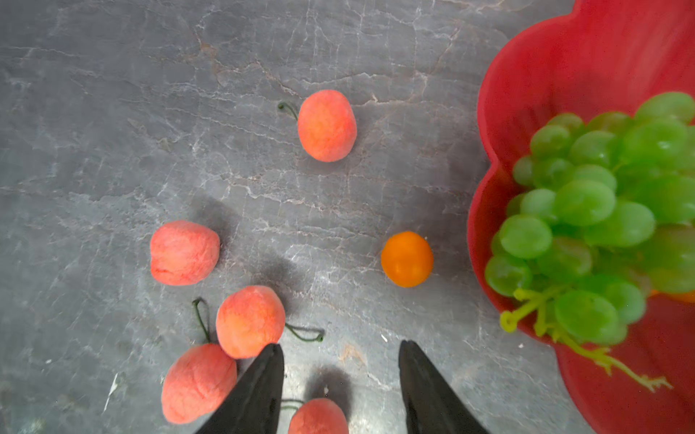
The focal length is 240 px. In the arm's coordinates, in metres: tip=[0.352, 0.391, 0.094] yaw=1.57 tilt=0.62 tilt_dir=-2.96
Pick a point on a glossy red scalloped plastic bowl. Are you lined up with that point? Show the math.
Glossy red scalloped plastic bowl: at (599, 58)
Spot straight below the gripper: (351, 307)
Gap right in the picture ~ 0.162 m
Gap up in the picture ~ 0.150 m
Picture right, in the arm's axes = (cos(yaw), sin(yaw)) = (cos(1.57), sin(1.57)) = (0.001, 1.000)
Picture up, in the arm's axes = (-sin(yaw), cos(yaw)) = (-1.000, 0.001)
Move = gap right * picture right + gap up * picture up = 0.162 * (0.001, 1.000) + 0.150 * (-1.000, 0.001) = (-0.150, 0.162) m
Goal = tip + move = (0.352, 0.391) + (-0.150, 0.162) = (0.202, 0.553) m
Length of the move = sqrt((-0.150)**2 + 0.162**2) = 0.221 m
Lined up (within 0.02 m)? 0.221 >= 0.02, so no
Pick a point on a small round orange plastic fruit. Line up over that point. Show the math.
Small round orange plastic fruit: at (406, 254)
Spot straight below the gripper: (351, 307)
Gap right in the picture ~ 0.036 m
Gap up in the picture ~ 0.035 m
Picture right, in the arm's axes = (cos(yaw), sin(yaw)) = (cos(1.57), sin(1.57)) = (0.001, 1.000)
Picture up, in the arm's axes = (-sin(yaw), cos(yaw)) = (-1.000, 0.001)
Move = gap right * picture right + gap up * picture up = 0.036 * (0.001, 1.000) + 0.035 * (-1.000, 0.001) = (-0.035, 0.036) m
Goal = tip + move = (0.352, 0.391) + (-0.035, 0.036) = (0.317, 0.427) m
Length of the move = sqrt((-0.035)**2 + 0.036**2) = 0.050 m
Lined up already (within 0.02 m)? 0.050 >= 0.02, so no
